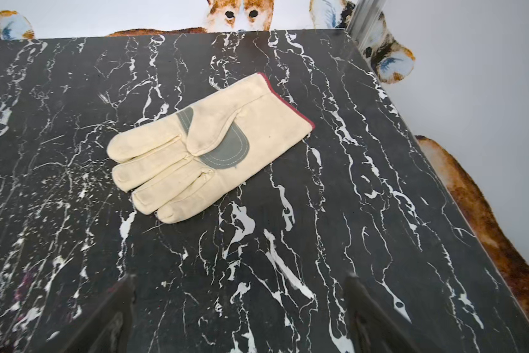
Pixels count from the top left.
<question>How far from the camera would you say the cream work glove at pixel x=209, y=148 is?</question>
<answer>26.7 centimetres</answer>
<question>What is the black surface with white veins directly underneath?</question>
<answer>The cream glove</answer>
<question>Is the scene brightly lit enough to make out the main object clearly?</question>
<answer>Yes, the light is good enough to see the main object clearly.</answer>
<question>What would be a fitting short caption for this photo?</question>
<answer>Work glove on a marbled tabletop</answer>
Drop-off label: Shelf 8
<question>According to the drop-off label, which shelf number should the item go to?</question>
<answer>The item should go to shelf 8.</answer>
